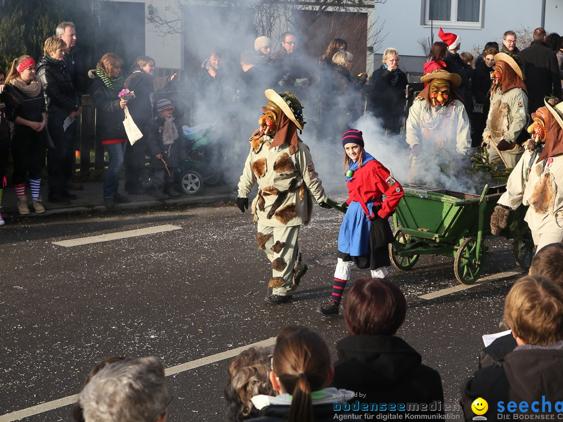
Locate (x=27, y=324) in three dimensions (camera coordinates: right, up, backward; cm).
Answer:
(-197, -88, -629)

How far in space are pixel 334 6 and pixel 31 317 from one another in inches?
457

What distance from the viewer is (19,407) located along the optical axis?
192 inches

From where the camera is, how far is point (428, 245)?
7582mm

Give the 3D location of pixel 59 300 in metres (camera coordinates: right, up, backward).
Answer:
(-1.88, -0.76, -6.88)

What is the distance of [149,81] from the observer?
11.1m

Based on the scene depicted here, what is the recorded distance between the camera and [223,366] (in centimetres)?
552

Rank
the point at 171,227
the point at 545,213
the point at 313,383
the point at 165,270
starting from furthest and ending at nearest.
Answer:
the point at 171,227 → the point at 165,270 → the point at 545,213 → the point at 313,383

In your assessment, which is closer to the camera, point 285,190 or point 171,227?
point 285,190

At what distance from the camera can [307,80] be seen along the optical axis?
481 inches

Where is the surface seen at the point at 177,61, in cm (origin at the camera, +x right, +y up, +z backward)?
(-235, 339, -1837)

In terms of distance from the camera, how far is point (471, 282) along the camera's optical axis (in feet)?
24.7

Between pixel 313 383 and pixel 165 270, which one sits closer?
pixel 313 383

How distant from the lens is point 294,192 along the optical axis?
22.6 feet

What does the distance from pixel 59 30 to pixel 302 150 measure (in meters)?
5.14

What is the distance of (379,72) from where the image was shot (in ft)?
42.8

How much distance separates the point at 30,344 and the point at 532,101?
29.8 feet

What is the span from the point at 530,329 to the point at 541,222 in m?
3.68

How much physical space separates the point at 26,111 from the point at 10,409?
5738 mm

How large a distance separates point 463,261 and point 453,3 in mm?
15552

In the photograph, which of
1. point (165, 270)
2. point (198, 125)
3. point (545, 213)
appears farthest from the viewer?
point (198, 125)

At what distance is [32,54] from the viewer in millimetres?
12240
